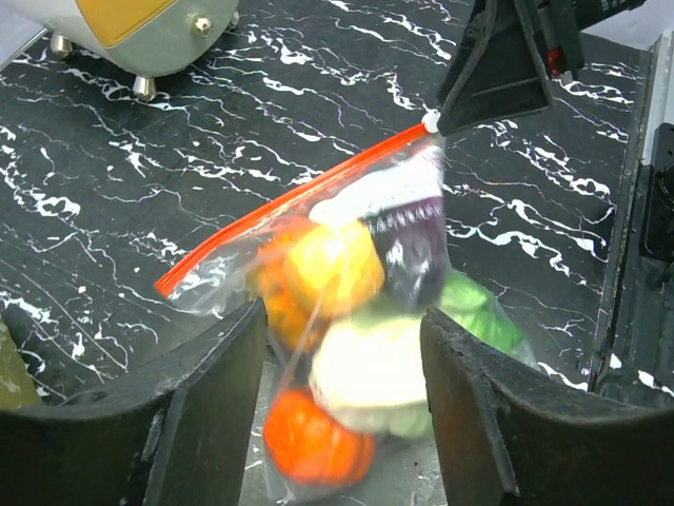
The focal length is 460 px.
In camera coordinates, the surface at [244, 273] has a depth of 32.6 centimetres.
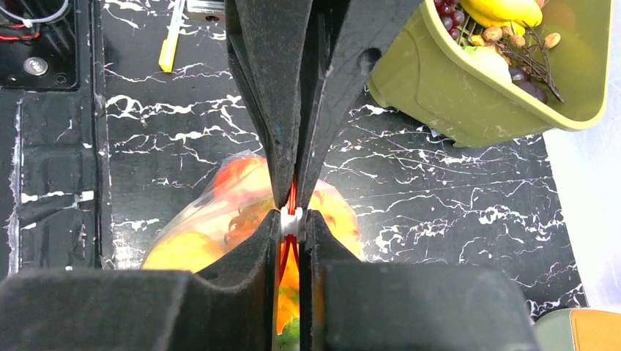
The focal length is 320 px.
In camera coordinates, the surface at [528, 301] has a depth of 50.0 centimetres.
